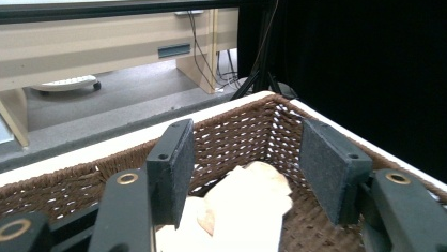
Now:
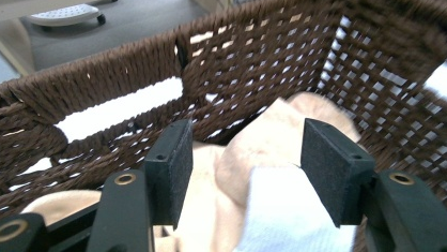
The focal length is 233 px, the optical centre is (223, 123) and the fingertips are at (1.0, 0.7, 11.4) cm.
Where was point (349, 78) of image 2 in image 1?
[283, 153]
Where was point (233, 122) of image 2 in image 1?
[209, 181]
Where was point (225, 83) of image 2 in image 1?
[203, 157]
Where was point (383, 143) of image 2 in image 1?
[306, 195]
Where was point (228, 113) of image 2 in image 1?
[205, 175]
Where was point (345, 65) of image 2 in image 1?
[280, 144]
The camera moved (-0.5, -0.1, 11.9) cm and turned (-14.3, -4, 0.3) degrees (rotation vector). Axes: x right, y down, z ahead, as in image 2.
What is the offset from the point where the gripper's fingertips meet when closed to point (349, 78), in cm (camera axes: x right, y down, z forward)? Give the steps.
Same point in image 1: (283, 153)
Lens distortion: small
Corrected for the turn = (283, 153) rotated by (14.3, 4, -0.3) degrees = (301, 94)
Shift in x = 301 - 349 = -48 px
Pixels from centre = 301 - 223 = 78 px
Depth = (focal length * move right - pixels from centre * move ahead) / shift = (233 * (-0.5) - 78 * 11.9) / (-48) = (-116.5 - 928.2) / (-48) = -1044.7 / (-48) = 21.8 cm
Right of the camera = (x - centre x) * depth / focal length = (349 - 223) * 21.8 / 233 = 11.8 cm
Down from the camera = (y - centre y) * depth / focal length = (78 - 123) * 21.8 / 233 = -4.2 cm
Offset = (right, down, depth) - fingertips = (11.8, -4.2, 21.8) - (1.0, 0.7, 11.4) = (10.8, -4.9, 10.4) cm
If I closed now, would that point be between the fingertips? no
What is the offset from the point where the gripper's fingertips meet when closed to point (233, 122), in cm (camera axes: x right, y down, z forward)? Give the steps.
Same point in image 1: (209, 181)
Lens distortion: small
Corrected for the turn = (209, 181) rotated by (14.3, 4, -0.3) degrees = (226, 122)
Shift in x = 226 - 233 = -7 px, too small to triangulate
Depth by eye: about 20.6 cm
Right of the camera = (x - centre x) * depth / focal length = (233 - 223) * 20.6 / 233 = 0.9 cm
Down from the camera = (y - centre y) * depth / focal length = (122 - 123) * 20.6 / 233 = -0.1 cm
Offset = (right, down, depth) - fingertips = (0.9, -0.1, 20.6) - (1.0, 0.7, 11.4) = (-0.1, -0.8, 9.2) cm
If I closed now, would that point be between the fingertips? no
